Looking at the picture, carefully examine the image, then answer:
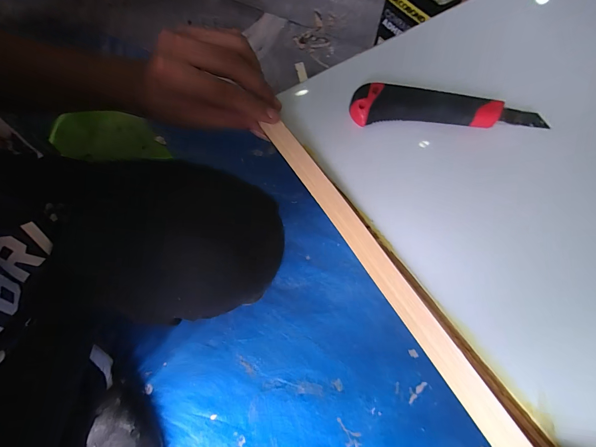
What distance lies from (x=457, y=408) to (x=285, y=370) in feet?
1.076

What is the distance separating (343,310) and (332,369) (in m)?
0.116

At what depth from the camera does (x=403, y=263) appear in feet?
0.784

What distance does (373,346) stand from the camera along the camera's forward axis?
61.1cm

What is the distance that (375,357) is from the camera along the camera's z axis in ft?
1.976

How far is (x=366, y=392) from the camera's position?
22.71 inches

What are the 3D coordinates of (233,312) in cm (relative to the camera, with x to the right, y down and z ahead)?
(-13.3, 18.3, 62.1)

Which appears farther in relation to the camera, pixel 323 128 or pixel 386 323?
pixel 386 323

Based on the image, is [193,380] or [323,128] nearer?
[323,128]

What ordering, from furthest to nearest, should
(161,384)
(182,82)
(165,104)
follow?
(161,384), (165,104), (182,82)

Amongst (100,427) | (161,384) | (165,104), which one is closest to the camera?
(165,104)

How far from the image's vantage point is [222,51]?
0.825 feet

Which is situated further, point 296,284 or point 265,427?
point 296,284

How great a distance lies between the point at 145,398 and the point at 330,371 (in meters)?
0.347

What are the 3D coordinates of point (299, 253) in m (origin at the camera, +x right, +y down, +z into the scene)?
(0.003, 0.067, 0.682)

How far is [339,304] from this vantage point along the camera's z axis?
0.641 meters

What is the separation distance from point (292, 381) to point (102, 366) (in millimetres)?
329

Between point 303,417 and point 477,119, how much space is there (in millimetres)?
556

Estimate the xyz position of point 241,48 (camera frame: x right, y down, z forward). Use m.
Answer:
(-0.048, -0.148, 0.257)

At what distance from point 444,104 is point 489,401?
241 millimetres

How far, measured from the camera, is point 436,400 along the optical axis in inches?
22.58

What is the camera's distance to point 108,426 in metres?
0.497

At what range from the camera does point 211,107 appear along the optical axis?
0.271 meters
